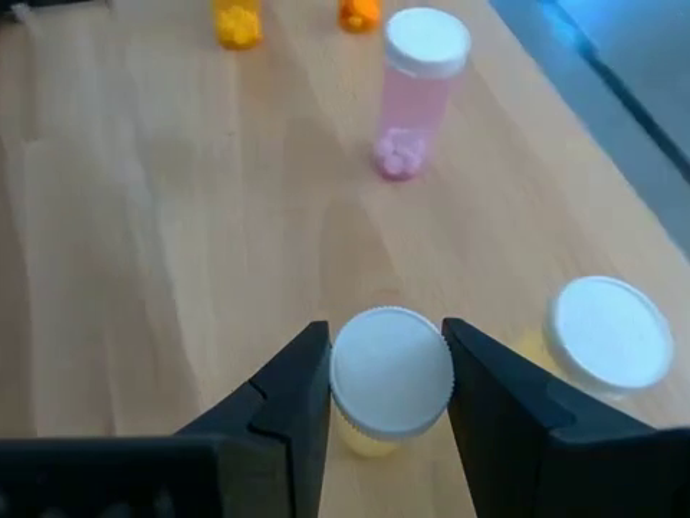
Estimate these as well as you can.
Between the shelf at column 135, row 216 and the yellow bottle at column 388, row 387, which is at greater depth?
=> shelf
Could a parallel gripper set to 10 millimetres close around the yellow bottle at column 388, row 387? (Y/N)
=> N.
